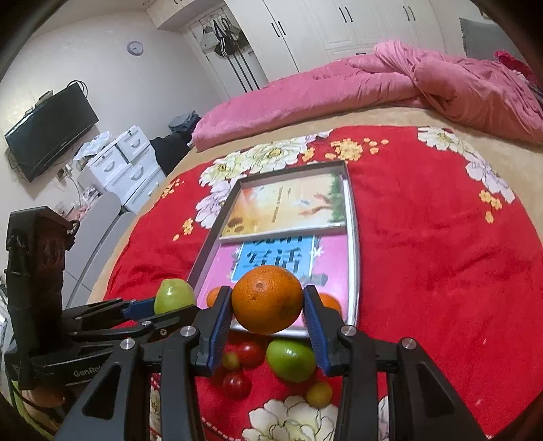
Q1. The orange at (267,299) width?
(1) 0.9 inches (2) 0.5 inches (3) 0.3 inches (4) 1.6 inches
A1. (4) 1.6 inches

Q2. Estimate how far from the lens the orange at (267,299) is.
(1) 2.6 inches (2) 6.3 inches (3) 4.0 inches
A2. (3) 4.0 inches

